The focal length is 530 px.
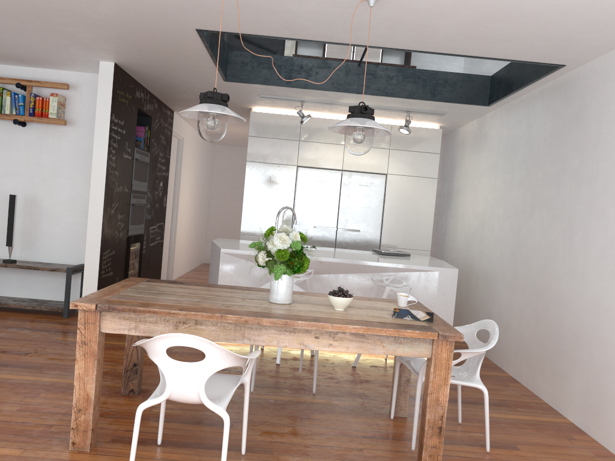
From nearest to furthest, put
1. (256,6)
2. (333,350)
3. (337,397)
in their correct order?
(333,350) → (256,6) → (337,397)

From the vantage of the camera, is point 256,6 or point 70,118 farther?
point 70,118

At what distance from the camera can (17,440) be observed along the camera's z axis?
265 centimetres

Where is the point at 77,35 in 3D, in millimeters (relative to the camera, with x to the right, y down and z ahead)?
(-1840, -1562, 4254)

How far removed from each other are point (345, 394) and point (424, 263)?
1644 mm

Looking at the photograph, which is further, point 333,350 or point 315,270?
point 315,270

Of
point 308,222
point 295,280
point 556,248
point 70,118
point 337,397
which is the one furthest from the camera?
point 308,222

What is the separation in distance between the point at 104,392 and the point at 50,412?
40 centimetres

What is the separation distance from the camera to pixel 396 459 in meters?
2.81

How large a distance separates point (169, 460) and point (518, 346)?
3157 mm

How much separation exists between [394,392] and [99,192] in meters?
3.35

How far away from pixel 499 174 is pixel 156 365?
3.67 meters

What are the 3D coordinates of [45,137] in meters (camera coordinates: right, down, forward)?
(-2.74, -0.97, 5.57)

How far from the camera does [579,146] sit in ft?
12.6

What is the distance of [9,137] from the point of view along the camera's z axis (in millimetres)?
5567

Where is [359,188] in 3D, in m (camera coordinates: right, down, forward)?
(0.65, -0.52, 6.66)

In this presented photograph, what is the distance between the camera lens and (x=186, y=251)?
9.29 meters

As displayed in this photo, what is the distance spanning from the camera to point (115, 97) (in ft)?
16.8

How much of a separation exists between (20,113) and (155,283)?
10.7 ft

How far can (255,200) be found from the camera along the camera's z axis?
261 inches

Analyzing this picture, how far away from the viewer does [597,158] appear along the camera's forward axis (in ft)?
11.8

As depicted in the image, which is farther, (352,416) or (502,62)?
(502,62)

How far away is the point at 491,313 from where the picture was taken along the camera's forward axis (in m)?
5.20
